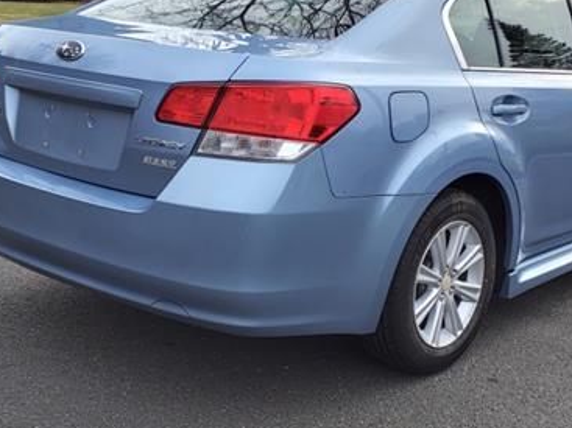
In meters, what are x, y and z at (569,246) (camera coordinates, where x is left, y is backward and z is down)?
(-1.31, -4.21, 0.15)

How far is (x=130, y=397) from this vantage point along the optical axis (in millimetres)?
3395

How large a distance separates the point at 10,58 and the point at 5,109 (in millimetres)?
192

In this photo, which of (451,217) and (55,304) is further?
(55,304)

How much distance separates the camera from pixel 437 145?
3.24 metres

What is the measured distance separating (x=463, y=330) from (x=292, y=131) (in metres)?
1.27

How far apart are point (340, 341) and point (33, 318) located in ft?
4.44

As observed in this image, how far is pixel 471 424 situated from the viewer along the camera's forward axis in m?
3.23

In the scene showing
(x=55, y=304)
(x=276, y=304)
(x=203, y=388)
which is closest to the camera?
(x=276, y=304)

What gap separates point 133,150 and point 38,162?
50 centimetres

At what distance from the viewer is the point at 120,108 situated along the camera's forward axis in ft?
10.1

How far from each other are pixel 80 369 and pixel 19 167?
81 cm

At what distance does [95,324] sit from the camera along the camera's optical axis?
4075 mm

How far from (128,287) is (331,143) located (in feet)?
2.71

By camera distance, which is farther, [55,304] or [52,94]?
[55,304]

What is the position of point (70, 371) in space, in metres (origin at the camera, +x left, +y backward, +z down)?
(0.82, -3.61, 0.60)

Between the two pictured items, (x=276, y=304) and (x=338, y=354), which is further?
(x=338, y=354)

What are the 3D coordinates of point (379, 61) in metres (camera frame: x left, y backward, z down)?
(-0.32, -3.17, -0.53)

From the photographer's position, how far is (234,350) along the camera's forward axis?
150 inches

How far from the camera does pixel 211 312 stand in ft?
9.77

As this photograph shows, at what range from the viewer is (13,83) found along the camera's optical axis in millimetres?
3467

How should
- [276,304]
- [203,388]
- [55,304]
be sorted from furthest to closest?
[55,304]
[203,388]
[276,304]

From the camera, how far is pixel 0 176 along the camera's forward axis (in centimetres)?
342
